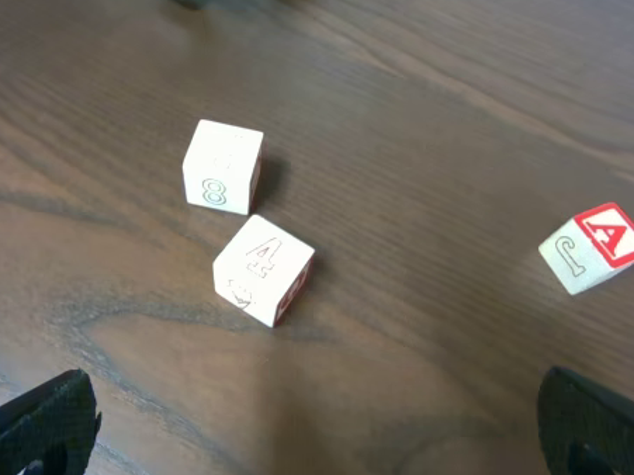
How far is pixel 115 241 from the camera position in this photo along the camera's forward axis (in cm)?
20.5

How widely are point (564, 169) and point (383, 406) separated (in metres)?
0.184

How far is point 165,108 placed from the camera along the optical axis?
248 mm

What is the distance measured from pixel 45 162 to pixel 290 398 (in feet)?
0.534

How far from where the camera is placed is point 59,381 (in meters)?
0.084

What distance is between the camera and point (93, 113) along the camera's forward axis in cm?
23.9

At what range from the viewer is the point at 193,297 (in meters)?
0.197

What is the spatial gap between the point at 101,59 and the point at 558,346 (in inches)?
11.25

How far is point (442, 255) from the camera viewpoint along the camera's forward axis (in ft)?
0.748

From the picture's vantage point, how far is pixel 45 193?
0.692 ft

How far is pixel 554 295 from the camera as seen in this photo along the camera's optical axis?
8.91 inches

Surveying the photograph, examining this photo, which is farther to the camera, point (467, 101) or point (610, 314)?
point (467, 101)

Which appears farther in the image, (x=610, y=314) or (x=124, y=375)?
(x=610, y=314)

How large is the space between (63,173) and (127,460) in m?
0.136

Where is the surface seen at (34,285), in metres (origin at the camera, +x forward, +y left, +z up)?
(0.189, 0.119, -0.020)

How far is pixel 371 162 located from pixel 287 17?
129 millimetres

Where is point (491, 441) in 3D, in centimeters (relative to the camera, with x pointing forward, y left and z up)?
(18.6, -7.1, -8.4)

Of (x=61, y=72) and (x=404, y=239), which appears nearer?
(x=404, y=239)

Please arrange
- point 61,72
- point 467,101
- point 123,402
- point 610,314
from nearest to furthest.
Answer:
point 123,402
point 610,314
point 61,72
point 467,101

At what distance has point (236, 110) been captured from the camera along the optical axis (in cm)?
25.5

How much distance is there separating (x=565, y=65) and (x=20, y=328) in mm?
366

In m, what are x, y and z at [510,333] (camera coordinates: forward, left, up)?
(0.212, -0.090, -0.045)

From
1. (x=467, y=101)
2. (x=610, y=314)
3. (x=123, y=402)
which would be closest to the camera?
(x=123, y=402)
